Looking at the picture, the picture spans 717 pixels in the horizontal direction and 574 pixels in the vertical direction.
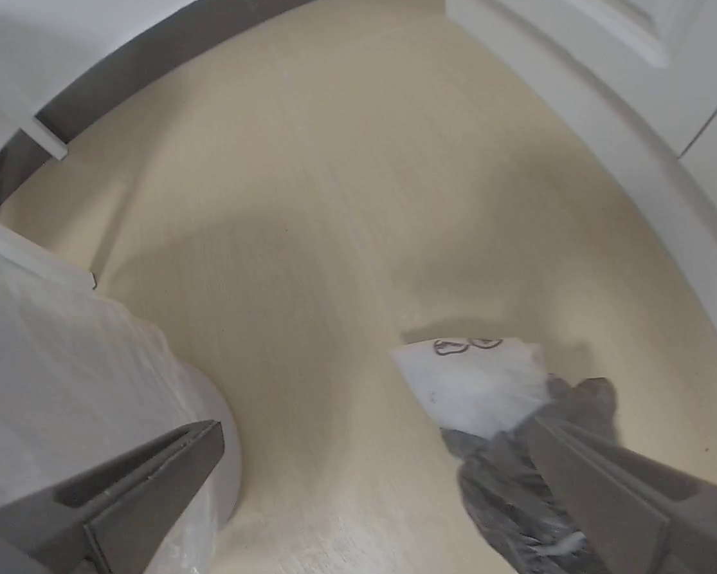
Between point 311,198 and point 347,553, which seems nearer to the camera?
point 347,553

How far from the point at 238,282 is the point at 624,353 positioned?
0.363 metres

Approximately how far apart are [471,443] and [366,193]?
0.803 ft

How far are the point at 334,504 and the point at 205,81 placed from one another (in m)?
0.603

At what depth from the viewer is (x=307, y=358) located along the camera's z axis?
289mm

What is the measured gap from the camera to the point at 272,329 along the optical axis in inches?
11.97

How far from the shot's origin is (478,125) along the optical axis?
1.077ft

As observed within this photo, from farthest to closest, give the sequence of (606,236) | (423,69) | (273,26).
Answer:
1. (273,26)
2. (423,69)
3. (606,236)

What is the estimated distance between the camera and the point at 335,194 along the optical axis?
33.5 cm

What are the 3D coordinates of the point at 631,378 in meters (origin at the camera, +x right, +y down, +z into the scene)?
(0.226, 0.080, 0.224)

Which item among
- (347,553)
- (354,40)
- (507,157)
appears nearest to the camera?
(347,553)

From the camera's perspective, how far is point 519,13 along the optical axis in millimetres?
255

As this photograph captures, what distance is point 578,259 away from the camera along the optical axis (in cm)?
26.4

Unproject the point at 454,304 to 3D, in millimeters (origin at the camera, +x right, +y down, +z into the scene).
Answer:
(82, 15, 276)

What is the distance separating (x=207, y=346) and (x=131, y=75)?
1.782ft

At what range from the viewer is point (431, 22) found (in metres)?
0.403

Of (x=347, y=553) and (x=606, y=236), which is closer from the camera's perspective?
(x=347, y=553)

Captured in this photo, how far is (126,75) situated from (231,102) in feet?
0.901

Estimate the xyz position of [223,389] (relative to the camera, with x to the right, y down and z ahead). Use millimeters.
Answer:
(-126, 97, 296)

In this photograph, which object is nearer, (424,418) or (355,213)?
(424,418)

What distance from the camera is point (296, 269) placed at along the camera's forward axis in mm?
318

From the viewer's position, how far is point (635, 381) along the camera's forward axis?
0.222 m

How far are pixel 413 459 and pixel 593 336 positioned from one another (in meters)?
0.178
